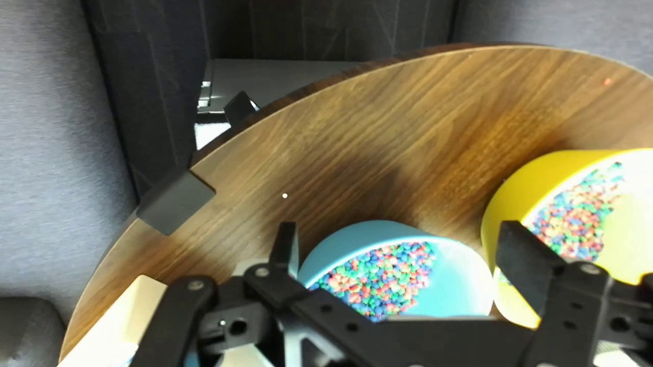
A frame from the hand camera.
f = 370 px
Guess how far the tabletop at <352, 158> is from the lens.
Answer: ~279 millimeters
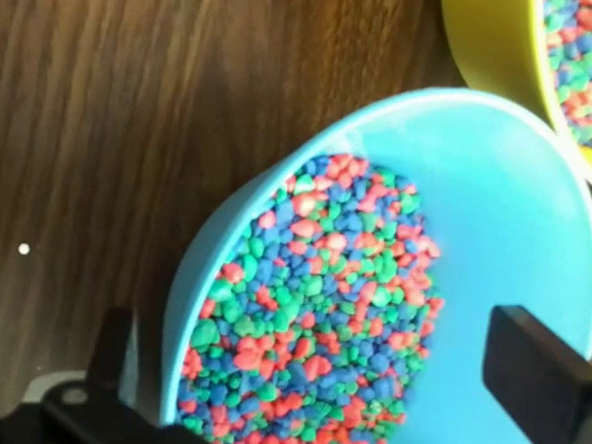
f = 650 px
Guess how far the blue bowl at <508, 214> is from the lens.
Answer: ~252 millimeters
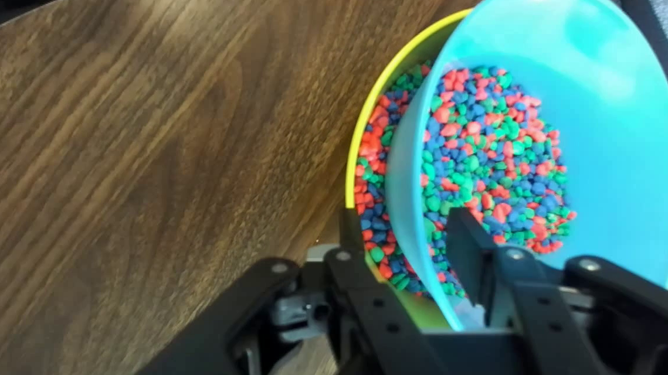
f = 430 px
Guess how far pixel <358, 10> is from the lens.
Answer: ~249 millimeters
